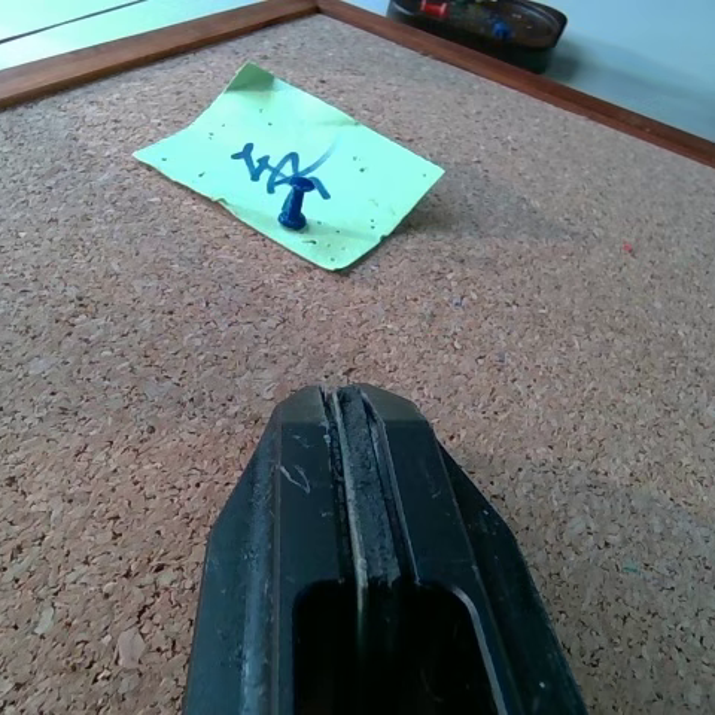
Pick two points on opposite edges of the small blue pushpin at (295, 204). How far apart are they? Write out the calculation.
True size ≈ 1.4 cm
Edges: (290, 228), (302, 178)
Apparent size = √((302 - 290)² + (228 - 178)²) = 51 px
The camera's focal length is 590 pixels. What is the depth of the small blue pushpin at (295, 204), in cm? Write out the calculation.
Distance = focal length · true size / apparent size = 590 · 1.4 / 51 = 16.2 cm
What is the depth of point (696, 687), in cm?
8.9
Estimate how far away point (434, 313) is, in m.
0.140
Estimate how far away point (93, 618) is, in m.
0.084
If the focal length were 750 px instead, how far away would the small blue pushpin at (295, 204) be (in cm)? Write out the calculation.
Distance = focal length · true size / apparent size = 750 · 1.4 / 51 = 20.6 cm
